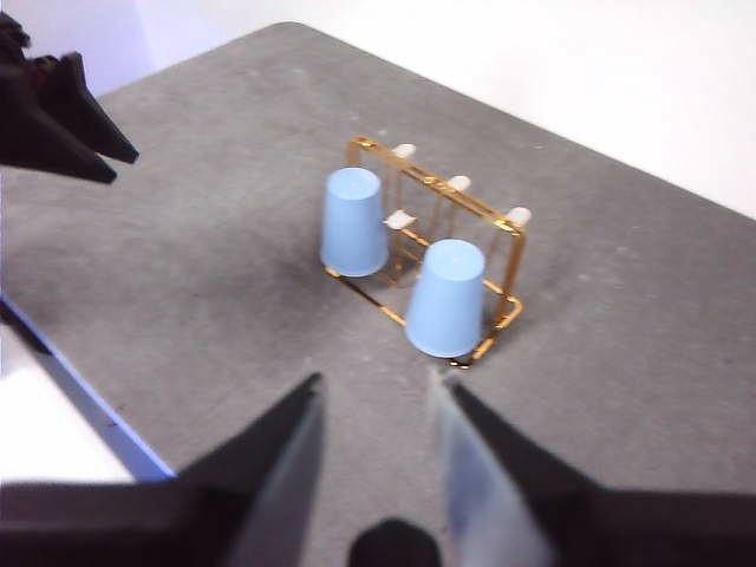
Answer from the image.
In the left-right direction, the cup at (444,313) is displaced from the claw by 56 mm right.
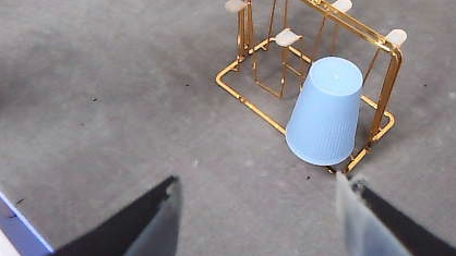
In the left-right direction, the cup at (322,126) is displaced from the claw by 57 mm right.
